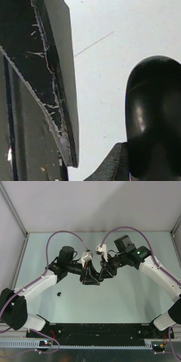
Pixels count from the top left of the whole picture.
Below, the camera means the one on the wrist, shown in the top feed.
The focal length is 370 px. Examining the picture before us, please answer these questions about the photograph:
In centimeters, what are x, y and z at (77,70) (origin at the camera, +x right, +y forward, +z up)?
(-1.3, 42.6, 2.2)

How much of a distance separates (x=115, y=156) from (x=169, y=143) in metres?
0.02

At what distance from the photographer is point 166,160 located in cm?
13.2

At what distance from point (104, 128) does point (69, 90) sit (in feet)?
0.89

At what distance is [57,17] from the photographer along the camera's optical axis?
0.401 feet

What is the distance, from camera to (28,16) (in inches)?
4.12

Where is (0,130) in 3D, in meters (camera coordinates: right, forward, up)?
(-0.102, 0.457, -0.047)

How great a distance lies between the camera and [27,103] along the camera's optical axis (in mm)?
447

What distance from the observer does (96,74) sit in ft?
1.36

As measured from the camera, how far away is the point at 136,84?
132 mm

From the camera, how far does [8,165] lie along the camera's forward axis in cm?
44.8

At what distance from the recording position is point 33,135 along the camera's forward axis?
0.44 m
